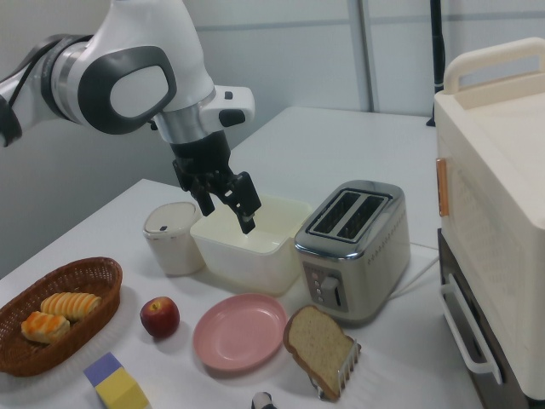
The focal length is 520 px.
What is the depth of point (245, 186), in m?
0.696
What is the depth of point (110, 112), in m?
0.548
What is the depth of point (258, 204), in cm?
71.8
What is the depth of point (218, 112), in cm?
64.3
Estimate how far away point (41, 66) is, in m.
0.594
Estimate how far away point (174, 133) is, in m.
0.648
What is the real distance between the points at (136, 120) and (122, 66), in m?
0.059
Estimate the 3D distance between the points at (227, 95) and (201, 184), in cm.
15.0
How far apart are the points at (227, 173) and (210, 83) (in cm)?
12.8
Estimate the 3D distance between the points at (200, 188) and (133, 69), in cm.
25.9
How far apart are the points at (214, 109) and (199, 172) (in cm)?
9.4
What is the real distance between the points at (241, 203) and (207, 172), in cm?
6.2
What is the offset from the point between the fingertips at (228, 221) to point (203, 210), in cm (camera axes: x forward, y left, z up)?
1.6, 4.0, 1.7
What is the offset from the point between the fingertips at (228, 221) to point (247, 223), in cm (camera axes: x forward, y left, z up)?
-5.1, -3.1, -0.2
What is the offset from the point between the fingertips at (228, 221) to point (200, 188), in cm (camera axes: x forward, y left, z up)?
-2.1, 4.0, 4.9
